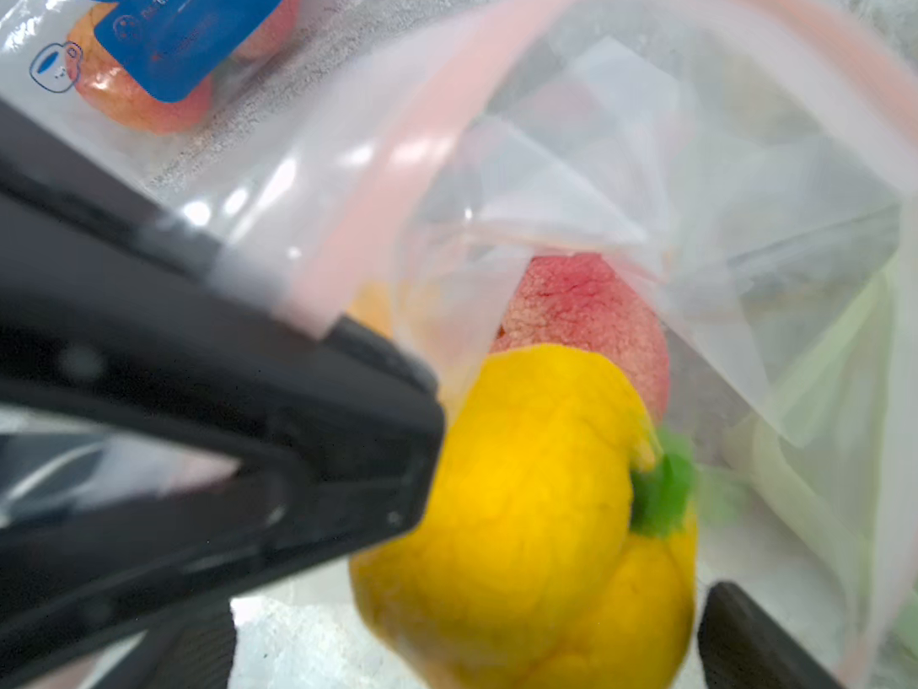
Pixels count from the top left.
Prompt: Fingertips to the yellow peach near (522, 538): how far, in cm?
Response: 2.5 centimetres

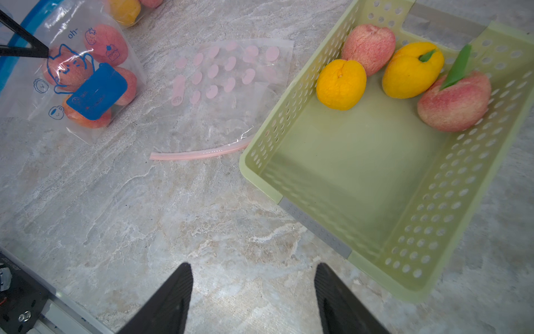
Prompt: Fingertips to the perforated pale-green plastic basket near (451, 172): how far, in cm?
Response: 26.9 centimetres

